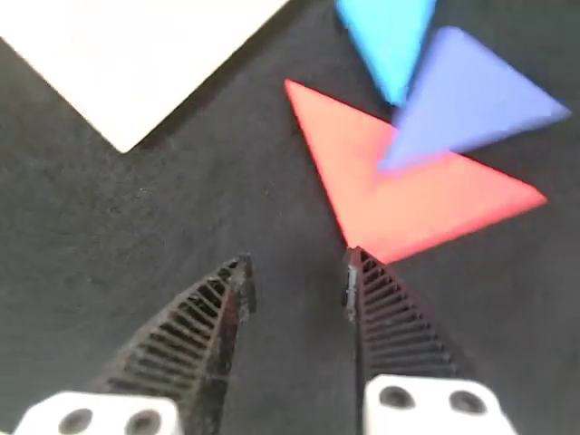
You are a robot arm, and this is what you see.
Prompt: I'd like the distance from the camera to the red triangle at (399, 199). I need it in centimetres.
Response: 15.0 centimetres

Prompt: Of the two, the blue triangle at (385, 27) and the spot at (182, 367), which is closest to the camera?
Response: The spot at (182, 367)

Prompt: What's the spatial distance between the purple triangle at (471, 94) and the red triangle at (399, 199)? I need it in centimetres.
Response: 4.2 centimetres

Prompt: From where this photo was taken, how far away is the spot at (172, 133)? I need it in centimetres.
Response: 13.9 centimetres

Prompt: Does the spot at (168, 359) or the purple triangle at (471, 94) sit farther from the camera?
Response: The purple triangle at (471, 94)

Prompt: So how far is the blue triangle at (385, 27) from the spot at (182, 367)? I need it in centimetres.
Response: 11.4 centimetres

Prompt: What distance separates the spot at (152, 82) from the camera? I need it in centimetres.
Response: 13.2 centimetres

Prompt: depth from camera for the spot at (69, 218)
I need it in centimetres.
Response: 14.4 centimetres

